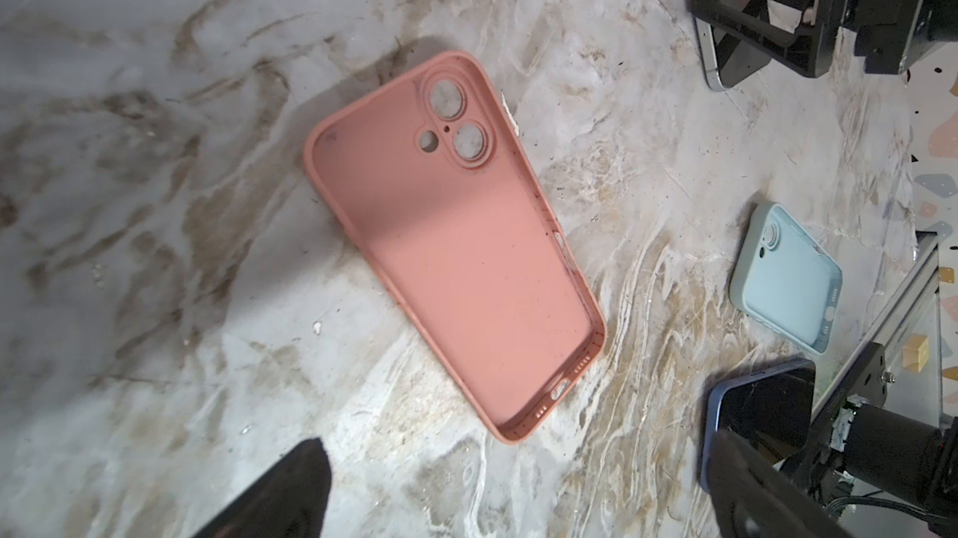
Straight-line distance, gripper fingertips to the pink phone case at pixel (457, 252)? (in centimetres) 9.2 cm
